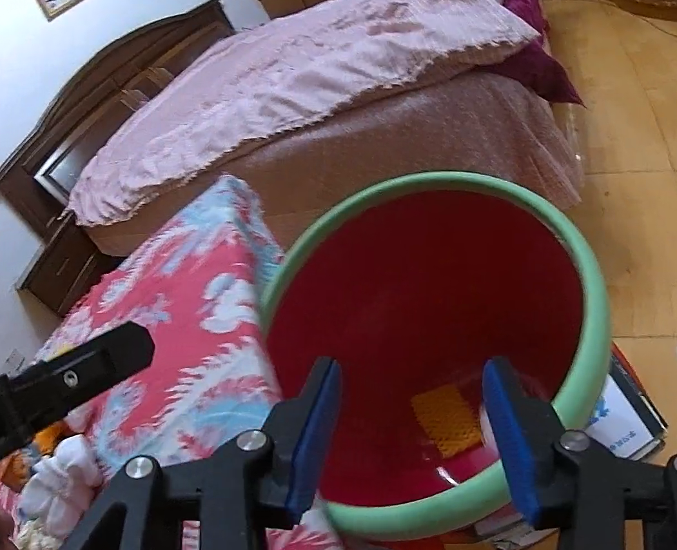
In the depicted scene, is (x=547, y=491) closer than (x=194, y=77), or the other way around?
(x=547, y=491)

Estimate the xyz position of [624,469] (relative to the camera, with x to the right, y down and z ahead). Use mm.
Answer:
(57, 42, 58)

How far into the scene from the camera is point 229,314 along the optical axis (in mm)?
267

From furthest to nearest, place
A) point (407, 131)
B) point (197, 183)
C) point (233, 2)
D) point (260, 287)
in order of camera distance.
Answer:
point (233, 2) → point (197, 183) → point (407, 131) → point (260, 287)

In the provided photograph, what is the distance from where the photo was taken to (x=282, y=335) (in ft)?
1.01

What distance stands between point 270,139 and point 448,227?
0.60m

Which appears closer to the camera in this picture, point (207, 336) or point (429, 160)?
point (207, 336)

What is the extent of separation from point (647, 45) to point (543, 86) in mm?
1343

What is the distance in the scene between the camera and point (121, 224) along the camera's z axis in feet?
4.48

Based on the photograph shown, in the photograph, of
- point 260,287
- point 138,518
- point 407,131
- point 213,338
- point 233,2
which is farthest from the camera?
point 233,2

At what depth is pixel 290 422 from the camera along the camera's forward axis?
0.09 meters

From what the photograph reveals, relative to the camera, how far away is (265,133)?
792mm

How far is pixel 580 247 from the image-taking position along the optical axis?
7.12 inches

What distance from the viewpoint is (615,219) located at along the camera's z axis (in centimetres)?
74.4

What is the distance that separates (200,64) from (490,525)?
254.1cm

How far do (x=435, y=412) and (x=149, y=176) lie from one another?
1112 mm

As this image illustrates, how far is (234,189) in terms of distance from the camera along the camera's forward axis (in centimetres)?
44.2

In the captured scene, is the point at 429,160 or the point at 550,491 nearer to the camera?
the point at 550,491

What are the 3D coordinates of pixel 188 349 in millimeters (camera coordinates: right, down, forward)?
(-109, 53, 268)

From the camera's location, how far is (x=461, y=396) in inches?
15.66

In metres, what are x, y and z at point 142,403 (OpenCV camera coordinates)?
(-0.151, 0.094, 0.260)

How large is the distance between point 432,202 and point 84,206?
5.844 feet

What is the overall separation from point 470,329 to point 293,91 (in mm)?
633
